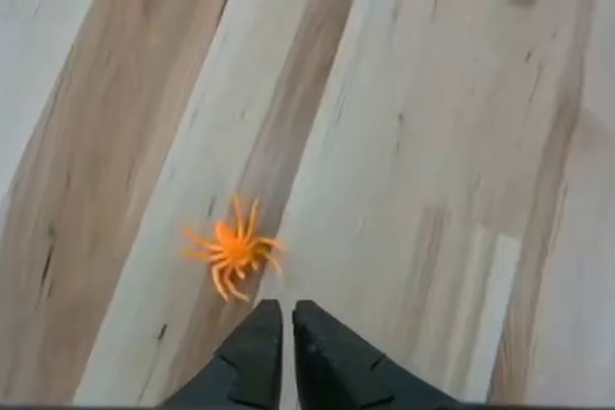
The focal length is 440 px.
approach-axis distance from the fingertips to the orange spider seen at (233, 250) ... 4 centimetres
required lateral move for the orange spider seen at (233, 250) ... left
